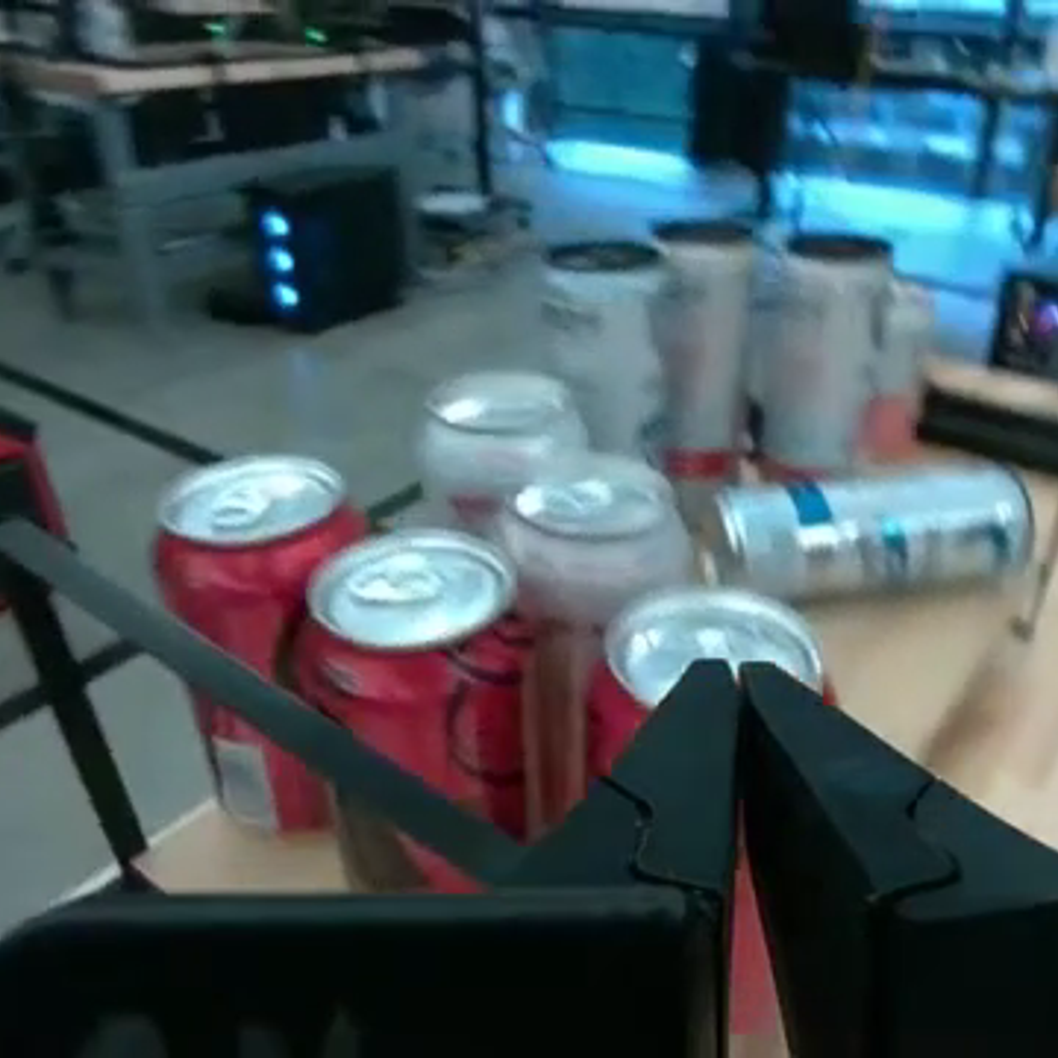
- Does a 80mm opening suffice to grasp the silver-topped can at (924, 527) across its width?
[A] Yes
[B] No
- [A]
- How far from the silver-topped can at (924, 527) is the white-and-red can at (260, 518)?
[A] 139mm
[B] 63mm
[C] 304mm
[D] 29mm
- [C]
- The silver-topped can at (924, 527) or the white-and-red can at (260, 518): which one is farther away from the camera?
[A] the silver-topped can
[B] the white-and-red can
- [A]
